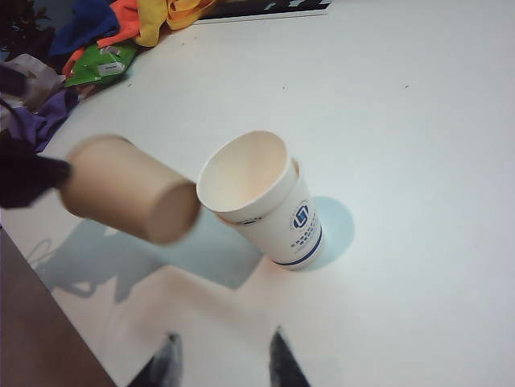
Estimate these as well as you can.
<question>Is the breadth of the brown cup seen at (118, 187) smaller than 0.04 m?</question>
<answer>No.</answer>
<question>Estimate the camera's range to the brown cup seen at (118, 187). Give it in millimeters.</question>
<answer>~260 mm.</answer>
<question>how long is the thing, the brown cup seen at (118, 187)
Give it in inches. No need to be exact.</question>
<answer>~4 in.</answer>
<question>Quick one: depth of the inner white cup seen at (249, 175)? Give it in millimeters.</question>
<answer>~293 mm.</answer>
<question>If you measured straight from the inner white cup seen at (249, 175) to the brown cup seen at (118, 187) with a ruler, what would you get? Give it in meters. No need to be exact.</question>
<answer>~0.10 m.</answer>
